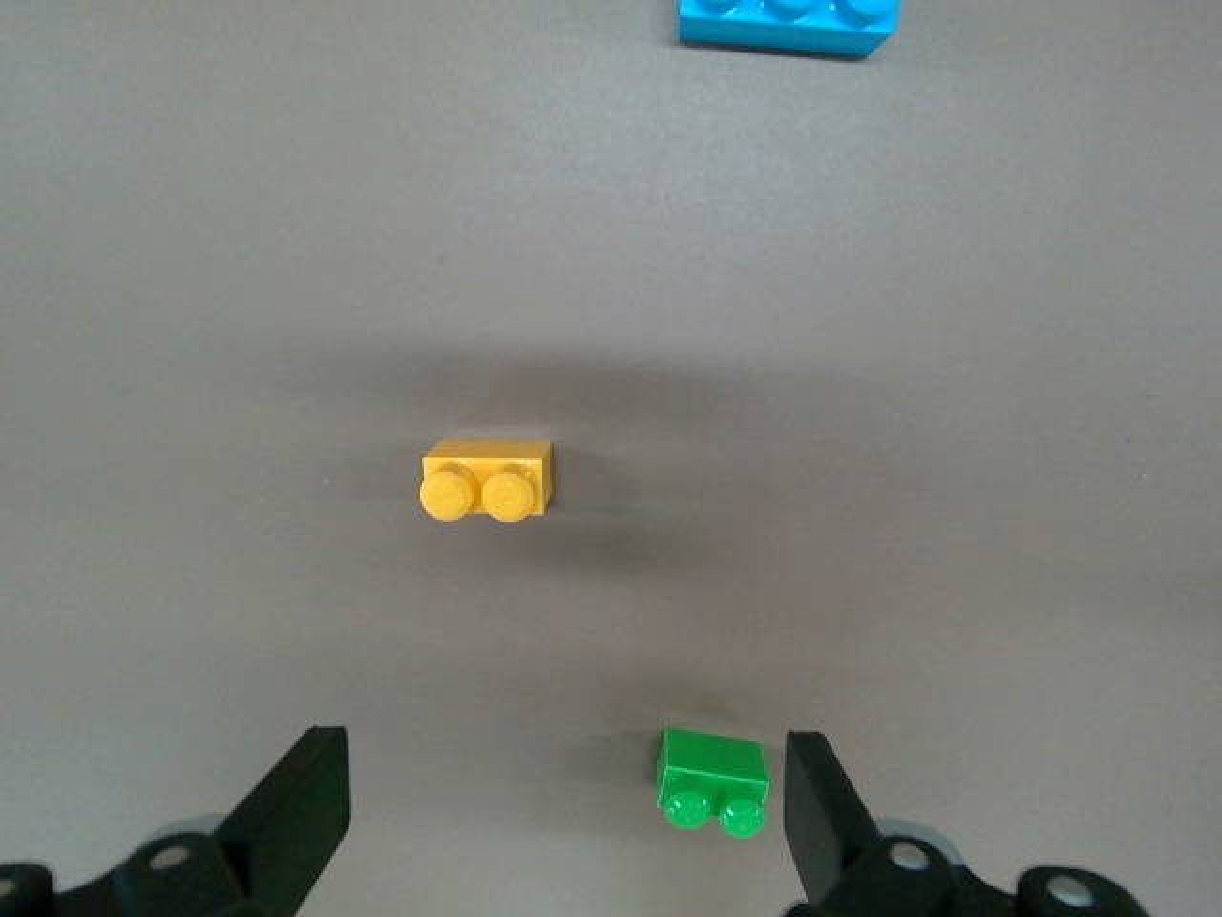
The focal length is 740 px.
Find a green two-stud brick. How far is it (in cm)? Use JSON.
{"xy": [711, 774], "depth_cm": 43.6}
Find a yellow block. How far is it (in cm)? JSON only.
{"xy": [472, 476], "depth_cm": 38.1}
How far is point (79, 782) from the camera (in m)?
0.49
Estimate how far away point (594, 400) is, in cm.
41.0
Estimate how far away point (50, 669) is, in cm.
46.9
